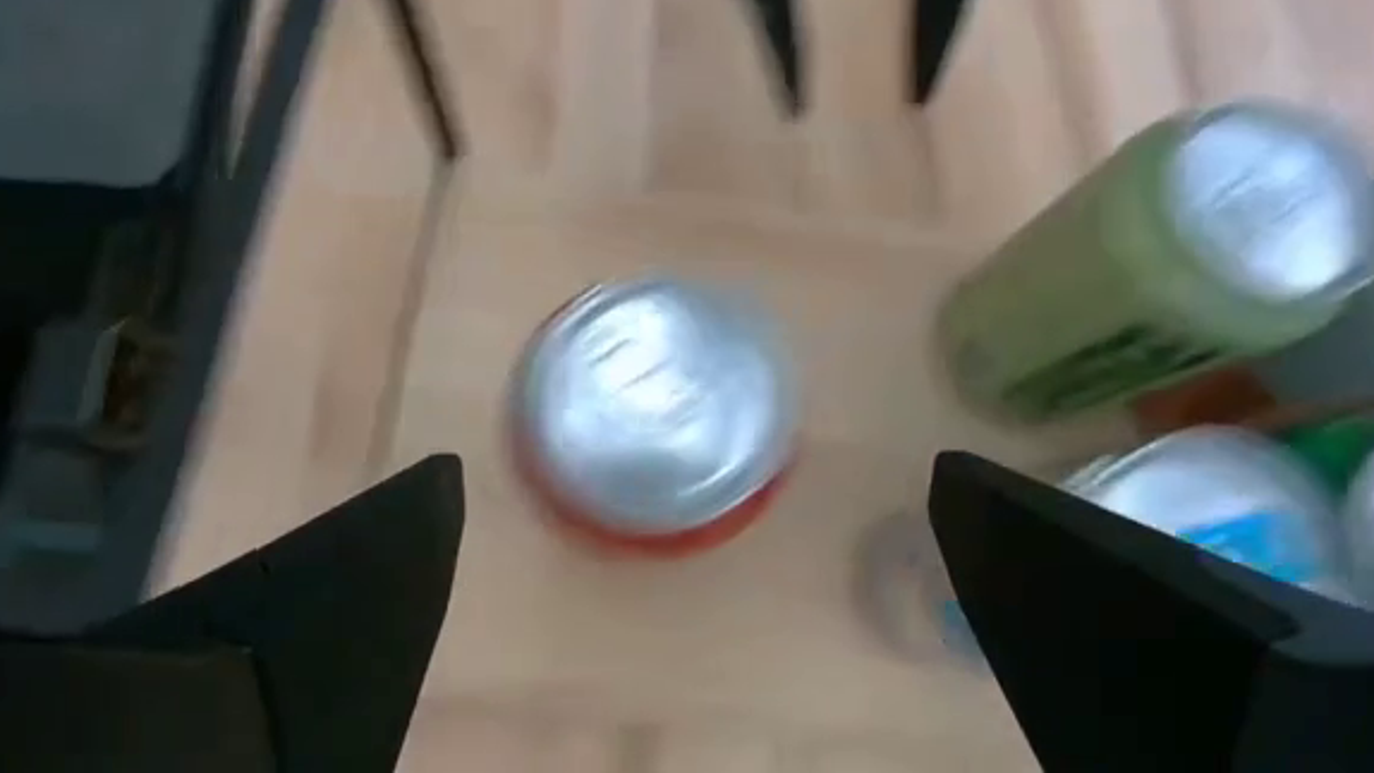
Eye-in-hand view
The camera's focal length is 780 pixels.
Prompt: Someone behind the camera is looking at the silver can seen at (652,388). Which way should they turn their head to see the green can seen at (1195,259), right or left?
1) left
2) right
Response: 2) right

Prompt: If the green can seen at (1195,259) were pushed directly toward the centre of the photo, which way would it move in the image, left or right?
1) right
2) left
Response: 2) left

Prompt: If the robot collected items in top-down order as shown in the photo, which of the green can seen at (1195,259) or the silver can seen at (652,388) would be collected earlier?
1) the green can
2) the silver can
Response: 1) the green can

